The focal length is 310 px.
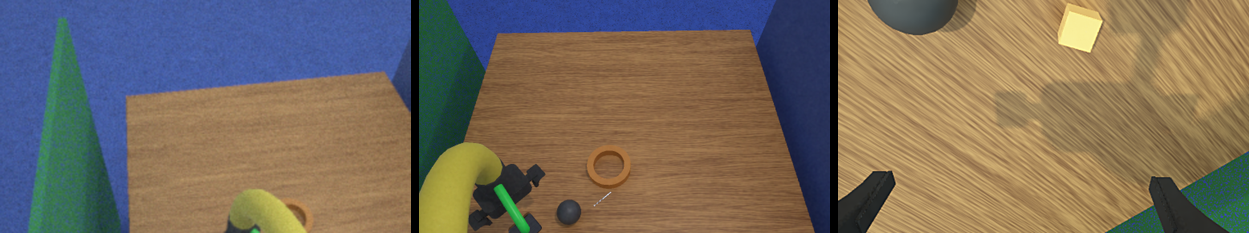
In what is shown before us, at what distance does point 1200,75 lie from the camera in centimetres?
25.2

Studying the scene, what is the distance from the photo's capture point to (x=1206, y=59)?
9.62 inches

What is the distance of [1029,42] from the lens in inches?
9.35

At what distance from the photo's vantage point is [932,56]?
24.5 cm

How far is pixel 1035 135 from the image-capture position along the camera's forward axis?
288 mm

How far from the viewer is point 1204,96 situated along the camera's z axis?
26.3 centimetres

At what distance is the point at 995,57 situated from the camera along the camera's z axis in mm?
245
